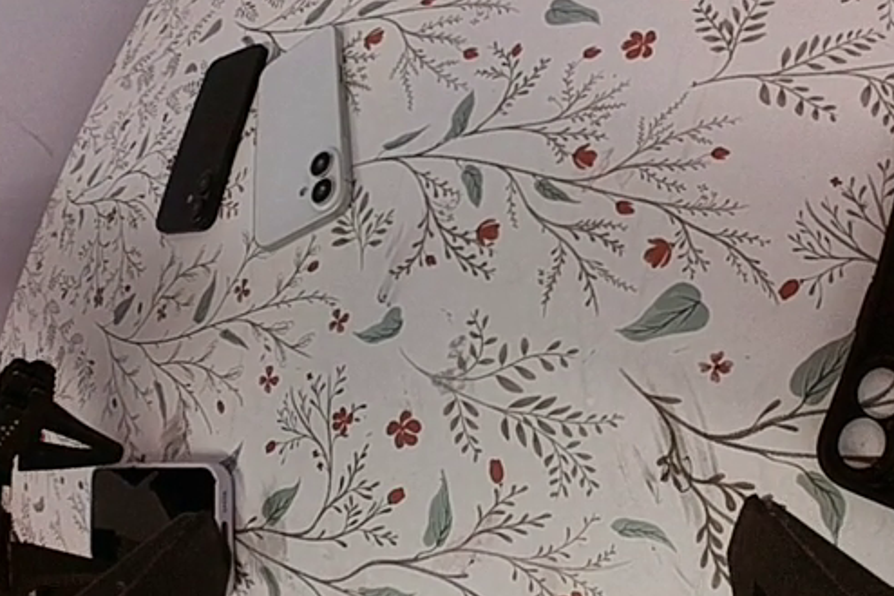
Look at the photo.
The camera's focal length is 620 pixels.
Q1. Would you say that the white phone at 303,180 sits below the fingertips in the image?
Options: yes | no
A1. no

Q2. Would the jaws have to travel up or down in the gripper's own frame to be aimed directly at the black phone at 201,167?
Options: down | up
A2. down

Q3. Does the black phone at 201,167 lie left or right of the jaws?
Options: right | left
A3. left

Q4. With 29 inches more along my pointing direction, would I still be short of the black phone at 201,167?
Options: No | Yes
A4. No

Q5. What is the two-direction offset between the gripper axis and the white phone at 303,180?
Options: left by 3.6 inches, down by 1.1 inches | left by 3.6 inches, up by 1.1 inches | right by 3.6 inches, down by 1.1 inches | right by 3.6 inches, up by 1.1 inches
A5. left by 3.6 inches, down by 1.1 inches

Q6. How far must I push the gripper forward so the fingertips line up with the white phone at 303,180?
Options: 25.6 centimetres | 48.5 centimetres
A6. 25.6 centimetres

